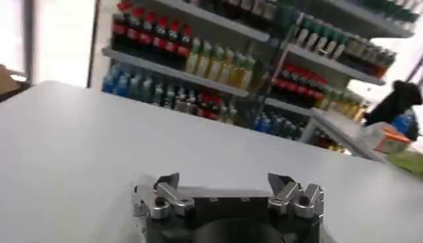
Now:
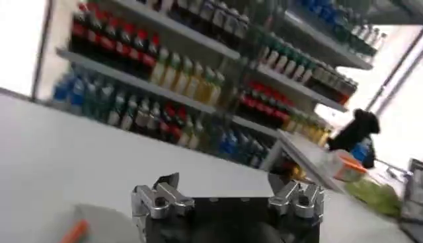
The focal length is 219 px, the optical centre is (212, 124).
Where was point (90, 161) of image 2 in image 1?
[166, 137]
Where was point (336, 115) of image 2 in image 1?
[372, 89]
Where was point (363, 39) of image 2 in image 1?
[402, 5]
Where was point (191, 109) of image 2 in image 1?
[224, 94]
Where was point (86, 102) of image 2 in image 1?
[130, 93]
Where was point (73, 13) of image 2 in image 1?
[113, 15]
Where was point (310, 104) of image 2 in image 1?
[343, 81]
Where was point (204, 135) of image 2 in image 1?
[238, 118]
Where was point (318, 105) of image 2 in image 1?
[352, 81]
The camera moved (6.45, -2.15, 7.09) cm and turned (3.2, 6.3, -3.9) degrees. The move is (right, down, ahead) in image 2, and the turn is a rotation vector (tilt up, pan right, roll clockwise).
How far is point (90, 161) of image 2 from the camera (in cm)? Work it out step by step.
Match in image 1: (166, 137)
Lens distortion: small
Corrected for the turn = (166, 137) rotated by (-3.2, -6.3, 3.9) degrees = (139, 146)
Parallax in x = 139 − 90 = 49 px
Pixels from centre = 139 − 212 = -73 px
Depth = (focal length × move right − pixels from centre × move ahead) ÷ parallax = (219 × 6.45 − (-73) × 7.09) ÷ 49 = (1412.55 − (-517.57)) ÷ 49 = 1930.12 ÷ 49 = 39.4 cm
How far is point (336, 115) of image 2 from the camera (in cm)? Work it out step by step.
Match in image 1: (372, 89)
Lens distortion: small
Corrected for the turn = (372, 89) rotated by (-3.2, -6.3, 3.9) degrees = (338, 113)
Parallax in x = 338 − 336 = 2 px, too small to triangulate
Estimated depth ≈ 185.3 cm
